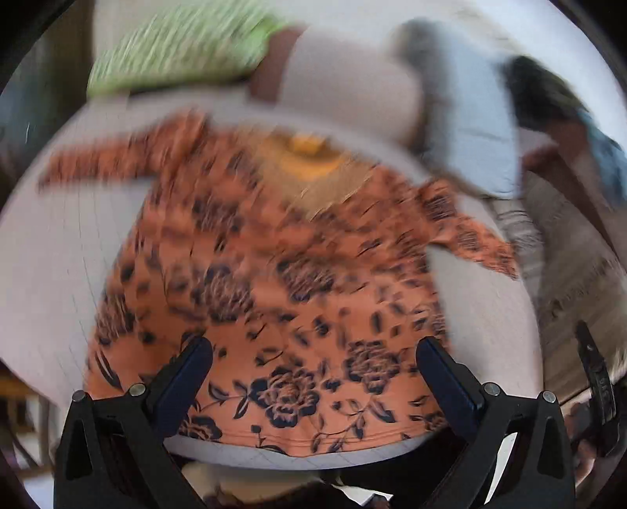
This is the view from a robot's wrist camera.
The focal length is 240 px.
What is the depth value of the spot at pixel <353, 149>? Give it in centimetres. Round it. about 48 centimetres
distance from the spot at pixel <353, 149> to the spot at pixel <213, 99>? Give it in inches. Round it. about 14 inches
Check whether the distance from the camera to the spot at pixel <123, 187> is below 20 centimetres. no
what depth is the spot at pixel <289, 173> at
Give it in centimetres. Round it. about 36 centimetres
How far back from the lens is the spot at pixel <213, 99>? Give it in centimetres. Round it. about 43 centimetres
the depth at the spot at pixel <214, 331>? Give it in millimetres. about 234 millimetres
